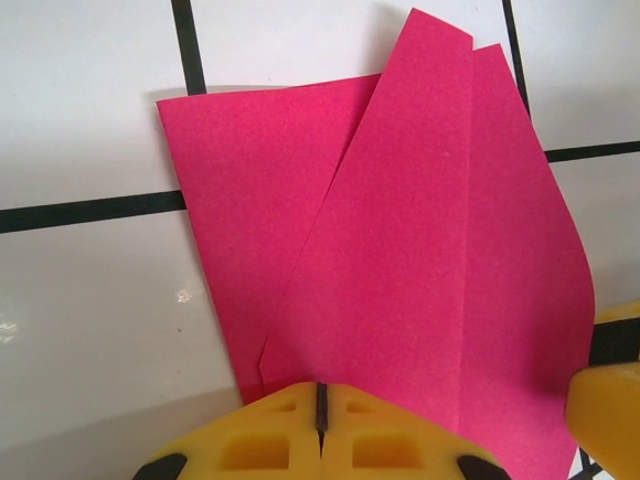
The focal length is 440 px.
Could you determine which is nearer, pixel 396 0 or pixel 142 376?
pixel 142 376

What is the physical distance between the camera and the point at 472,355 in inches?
4.39

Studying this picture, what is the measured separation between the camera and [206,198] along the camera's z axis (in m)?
0.087

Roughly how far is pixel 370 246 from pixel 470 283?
33 millimetres

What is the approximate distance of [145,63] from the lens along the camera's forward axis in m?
0.086

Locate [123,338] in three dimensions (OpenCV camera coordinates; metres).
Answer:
(-0.037, 0.018, 0.080)

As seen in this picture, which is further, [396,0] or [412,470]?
[396,0]

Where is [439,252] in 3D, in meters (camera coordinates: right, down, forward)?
(0.029, 0.003, 0.108)

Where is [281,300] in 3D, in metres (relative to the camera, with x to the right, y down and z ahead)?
(-0.008, 0.013, 0.092)

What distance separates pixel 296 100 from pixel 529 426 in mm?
103

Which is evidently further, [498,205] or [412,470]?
[498,205]

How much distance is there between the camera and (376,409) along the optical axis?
7.7 cm

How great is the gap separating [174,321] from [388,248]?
0.050 metres

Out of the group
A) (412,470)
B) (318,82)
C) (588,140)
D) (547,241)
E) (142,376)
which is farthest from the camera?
(588,140)

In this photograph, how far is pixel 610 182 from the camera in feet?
0.500

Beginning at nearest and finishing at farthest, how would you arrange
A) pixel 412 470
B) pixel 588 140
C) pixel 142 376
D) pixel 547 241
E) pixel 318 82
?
pixel 412 470 → pixel 142 376 → pixel 318 82 → pixel 547 241 → pixel 588 140

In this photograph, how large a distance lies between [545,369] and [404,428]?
68 mm

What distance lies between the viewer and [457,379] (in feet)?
0.353

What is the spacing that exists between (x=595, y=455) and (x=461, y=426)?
0.097ft

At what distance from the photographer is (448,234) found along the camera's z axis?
10.9 cm

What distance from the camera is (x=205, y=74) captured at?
91 mm

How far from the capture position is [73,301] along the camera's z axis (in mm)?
77

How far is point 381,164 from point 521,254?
51mm
